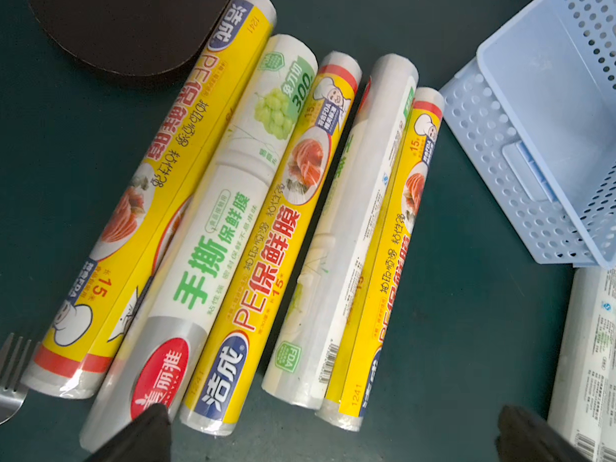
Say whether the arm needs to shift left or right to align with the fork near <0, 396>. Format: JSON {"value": "left"}
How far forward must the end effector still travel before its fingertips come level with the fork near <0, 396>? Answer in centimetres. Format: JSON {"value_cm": 8.3}
